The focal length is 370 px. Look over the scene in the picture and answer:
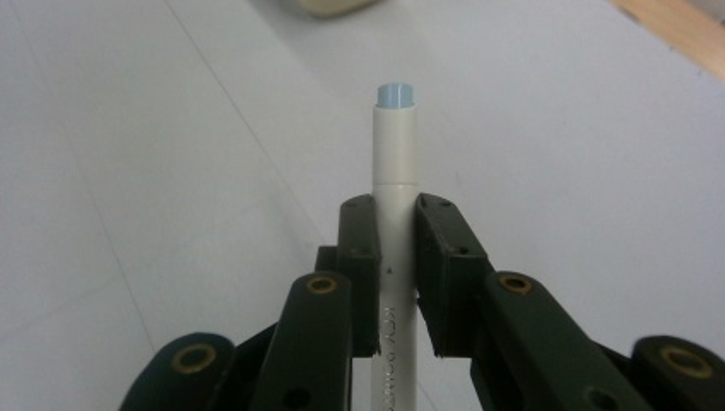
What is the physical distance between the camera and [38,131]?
215 millimetres

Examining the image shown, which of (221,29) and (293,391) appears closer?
(293,391)

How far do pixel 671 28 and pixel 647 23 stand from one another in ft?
0.07

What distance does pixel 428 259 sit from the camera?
8.4 centimetres

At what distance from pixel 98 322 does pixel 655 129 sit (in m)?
0.34

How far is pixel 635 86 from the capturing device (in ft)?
0.84

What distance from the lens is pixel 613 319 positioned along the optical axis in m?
0.19

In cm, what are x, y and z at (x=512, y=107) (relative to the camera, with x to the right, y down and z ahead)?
(9.9, -6.5, 24.2)

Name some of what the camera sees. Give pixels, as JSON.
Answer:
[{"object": "cup", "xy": [329, 7]}]

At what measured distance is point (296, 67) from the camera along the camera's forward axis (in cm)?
24.6

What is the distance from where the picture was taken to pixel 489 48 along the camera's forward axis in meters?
0.26

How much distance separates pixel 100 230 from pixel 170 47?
133 mm

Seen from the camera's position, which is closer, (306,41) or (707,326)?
(707,326)

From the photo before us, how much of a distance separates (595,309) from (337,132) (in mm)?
169

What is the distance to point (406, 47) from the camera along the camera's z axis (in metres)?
0.26

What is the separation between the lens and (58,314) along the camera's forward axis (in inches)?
6.76

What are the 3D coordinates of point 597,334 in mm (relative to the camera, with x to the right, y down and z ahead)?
(117, 64, 182)

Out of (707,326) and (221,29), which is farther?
(221,29)
